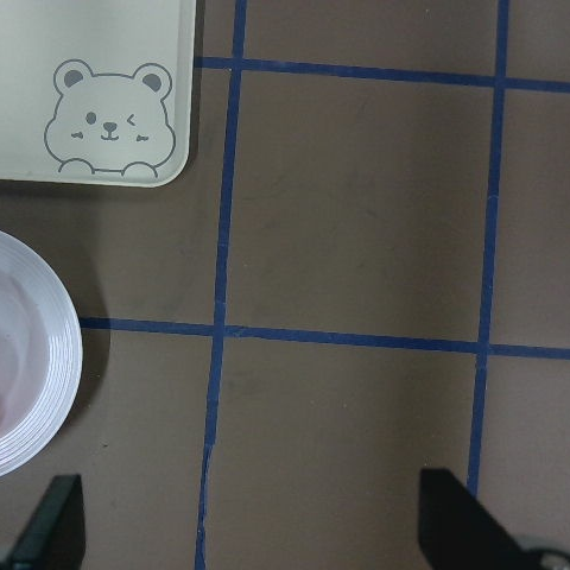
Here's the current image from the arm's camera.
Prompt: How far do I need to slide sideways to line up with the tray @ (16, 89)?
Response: Measured left/right from the fingertips, the tray @ (16, 89) sits 18.2 centimetres left.

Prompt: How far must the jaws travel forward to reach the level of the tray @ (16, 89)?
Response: Moving straight along its axis, the tool tip reaches the level of the tray @ (16, 89) after 35.2 centimetres.

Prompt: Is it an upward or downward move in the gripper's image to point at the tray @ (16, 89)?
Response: Going by the hand-eye camera, the hand must shift toward the tray @ (16, 89) up.

